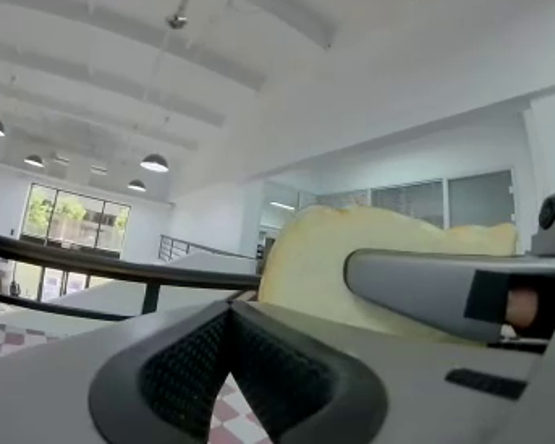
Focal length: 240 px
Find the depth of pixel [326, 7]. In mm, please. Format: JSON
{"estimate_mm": 2015}
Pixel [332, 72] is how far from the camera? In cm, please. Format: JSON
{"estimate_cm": 252.1}
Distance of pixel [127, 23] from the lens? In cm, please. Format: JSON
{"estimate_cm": 217.1}
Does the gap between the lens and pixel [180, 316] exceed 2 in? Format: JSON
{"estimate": true}
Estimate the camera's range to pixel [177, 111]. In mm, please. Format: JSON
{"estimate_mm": 4028}
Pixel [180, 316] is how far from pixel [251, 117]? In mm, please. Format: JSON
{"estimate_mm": 4125}
